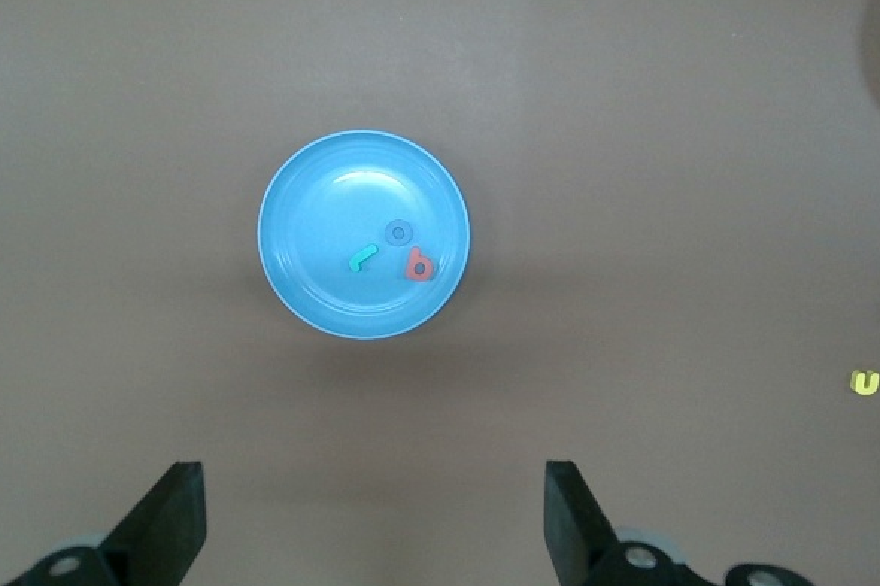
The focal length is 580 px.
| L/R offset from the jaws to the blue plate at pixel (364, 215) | 0.037 m to the left |
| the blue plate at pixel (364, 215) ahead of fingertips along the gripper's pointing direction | 0.397 m |
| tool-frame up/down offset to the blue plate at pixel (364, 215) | 0.066 m up |
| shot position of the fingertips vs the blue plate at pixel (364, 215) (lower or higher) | lower |
